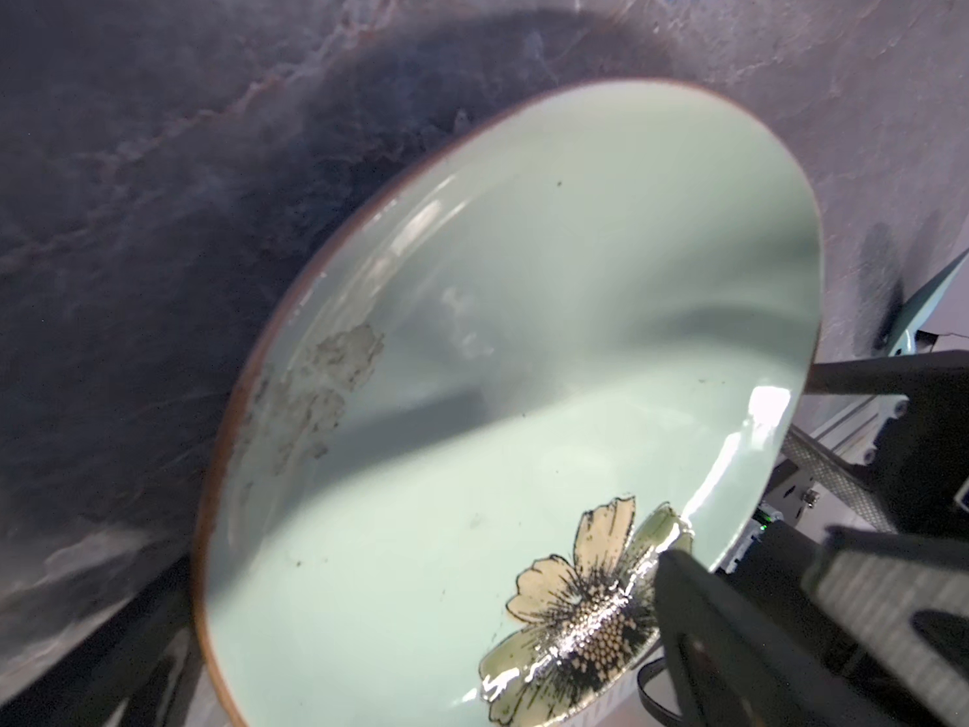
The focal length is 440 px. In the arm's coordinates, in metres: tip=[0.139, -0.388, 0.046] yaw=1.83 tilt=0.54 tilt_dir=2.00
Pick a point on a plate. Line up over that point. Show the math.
Plate: pixel (503, 386)
Going straight down, the gripper lands at: (382, 524)
Error right in the image ≈ 0.035 m
Error up in the image ≈ 0.027 m
Image right, in the arm's axes = (cos(yaw), sin(yaw)) = (cos(1.83), sin(1.83)) = (-0.256, 0.967)
Image up, in the arm's axes = (-sin(yaw), cos(yaw)) = (-0.967, -0.256)
Move = error right × image right + error up × image up = 0.035 × (-0.256, 0.967) + 0.027 × (-0.967, -0.256) = (-0.035, 0.027) m
Target = tip + move = (0.139, -0.388) + (-0.035, 0.027) = (0.104, -0.361) m
Length of the move = √((-0.035)² + 0.027²) = 0.044 m
Lined up to begin with (within 0.02 m)? 0.044 ≥ 0.02, so no
